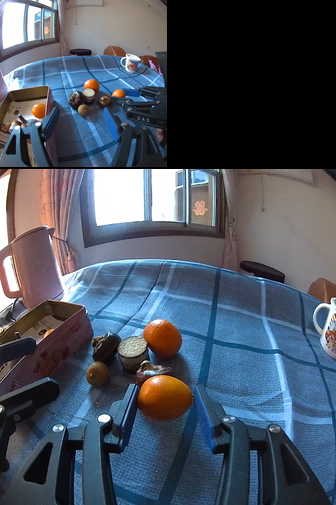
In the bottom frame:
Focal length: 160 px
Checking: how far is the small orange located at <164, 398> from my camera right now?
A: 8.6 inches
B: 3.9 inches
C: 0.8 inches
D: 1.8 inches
B
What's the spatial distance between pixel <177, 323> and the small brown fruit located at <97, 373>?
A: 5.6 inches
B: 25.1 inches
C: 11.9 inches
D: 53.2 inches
A
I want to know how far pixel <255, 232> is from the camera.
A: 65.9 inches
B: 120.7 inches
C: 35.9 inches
A
